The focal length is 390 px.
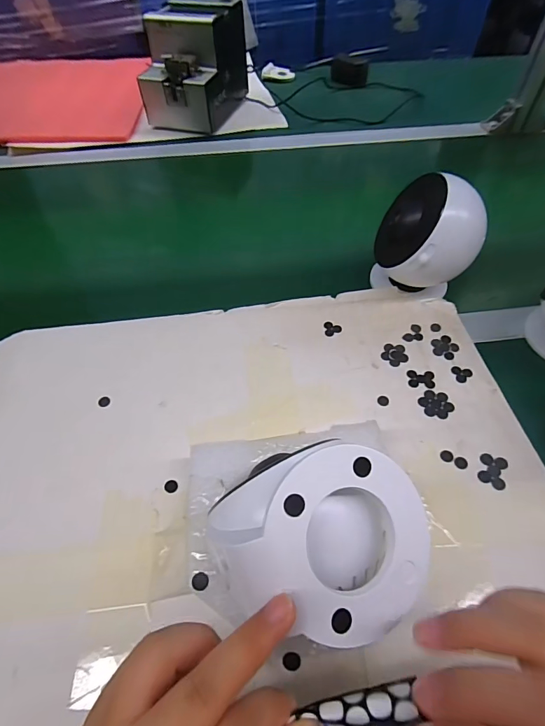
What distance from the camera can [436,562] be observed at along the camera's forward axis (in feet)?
0.917

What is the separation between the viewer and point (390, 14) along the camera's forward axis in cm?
92.8

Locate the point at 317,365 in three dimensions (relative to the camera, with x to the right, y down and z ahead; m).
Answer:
(0.045, 0.003, 0.384)

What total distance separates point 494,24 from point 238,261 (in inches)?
39.47

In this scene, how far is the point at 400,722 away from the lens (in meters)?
0.153

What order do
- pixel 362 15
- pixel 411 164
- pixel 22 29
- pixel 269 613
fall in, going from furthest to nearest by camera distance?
1. pixel 411 164
2. pixel 362 15
3. pixel 22 29
4. pixel 269 613

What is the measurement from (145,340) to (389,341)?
0.248 m

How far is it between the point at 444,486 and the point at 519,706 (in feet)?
0.627

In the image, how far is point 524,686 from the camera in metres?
0.130

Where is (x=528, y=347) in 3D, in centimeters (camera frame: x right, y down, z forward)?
(26.2, -1.6, 39.7)

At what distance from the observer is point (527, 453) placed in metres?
0.325

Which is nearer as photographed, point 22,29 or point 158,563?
point 158,563

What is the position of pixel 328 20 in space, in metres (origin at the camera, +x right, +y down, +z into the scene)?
(0.133, -0.815, 0.929)

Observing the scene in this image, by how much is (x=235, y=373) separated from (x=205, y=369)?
2.9cm

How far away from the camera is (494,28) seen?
1.135 meters

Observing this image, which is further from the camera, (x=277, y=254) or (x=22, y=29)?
(x=277, y=254)

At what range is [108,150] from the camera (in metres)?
0.751

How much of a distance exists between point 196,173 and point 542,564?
1.086 metres

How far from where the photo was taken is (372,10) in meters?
0.921

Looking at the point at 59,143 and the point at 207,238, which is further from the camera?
the point at 207,238

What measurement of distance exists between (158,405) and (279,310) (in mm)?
161

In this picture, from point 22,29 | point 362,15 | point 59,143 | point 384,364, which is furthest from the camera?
point 362,15

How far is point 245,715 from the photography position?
145 mm
